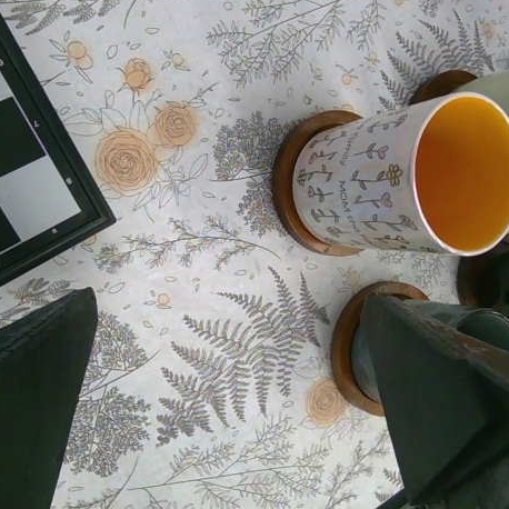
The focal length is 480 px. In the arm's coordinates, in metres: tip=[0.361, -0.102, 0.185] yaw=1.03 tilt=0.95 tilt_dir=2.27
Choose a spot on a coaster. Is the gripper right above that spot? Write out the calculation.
Coaster: at (348, 387)
Spot straight below the gripper: (122, 277)
Offset right in the picture ~ 0.176 m
Offset up in the picture ~ -0.090 m
Picture right, in the arm's axes = (cos(yaw), sin(yaw)) = (cos(1.03), sin(1.03)) = (0.515, 0.857)
Picture up, in the arm's axes = (-sin(yaw), cos(yaw)) = (-0.857, 0.515)
Move = offset right * picture right + offset up * picture up = 0.176 * (0.515, 0.857) + (-0.090) * (-0.857, 0.515) = (0.168, 0.104) m
Goal = tip + move = (0.361, -0.102) + (0.168, 0.104) = (0.529, 0.002) m
Length of the move = sqrt(0.168**2 + 0.104**2) = 0.198 m
Lined up (within 0.02 m)? 0.198 >= 0.02, so no
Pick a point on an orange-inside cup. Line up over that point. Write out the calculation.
Orange-inside cup: at (469, 158)
Spot straight below the gripper: (122, 277)
Offset right in the picture ~ 0.188 m
Offset up in the picture ~ 0.074 m
Picture right, in the arm's axes = (cos(yaw), sin(yaw)) = (cos(1.03), sin(1.03)) = (0.515, 0.857)
Picture up, in the arm's axes = (-sin(yaw), cos(yaw)) = (-0.857, 0.515)
Move = offset right * picture right + offset up * picture up = 0.188 * (0.515, 0.857) + 0.074 * (-0.857, 0.515) = (0.033, 0.199) m
Goal = tip + move = (0.361, -0.102) + (0.033, 0.199) = (0.394, 0.097) m
Length of the move = sqrt(0.033**2 + 0.199**2) = 0.202 m
Lined up before moving (within 0.02 m)? 0.202 >= 0.02, so no
